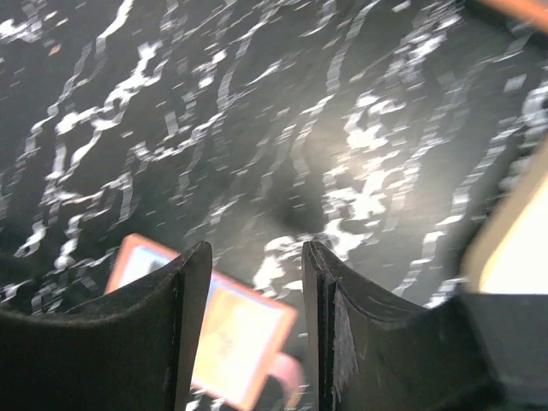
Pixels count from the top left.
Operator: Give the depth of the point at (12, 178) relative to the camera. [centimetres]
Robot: I'd say 30.7 cm.
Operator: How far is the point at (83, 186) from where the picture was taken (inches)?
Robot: Approximately 11.8 in.
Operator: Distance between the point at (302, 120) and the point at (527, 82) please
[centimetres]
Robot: Estimated: 16.8 cm.
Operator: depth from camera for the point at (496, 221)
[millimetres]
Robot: Estimated at 249 mm.
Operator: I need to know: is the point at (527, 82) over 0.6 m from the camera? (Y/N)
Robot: N.
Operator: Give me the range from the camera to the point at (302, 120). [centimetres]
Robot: Estimated at 26.9 cm.
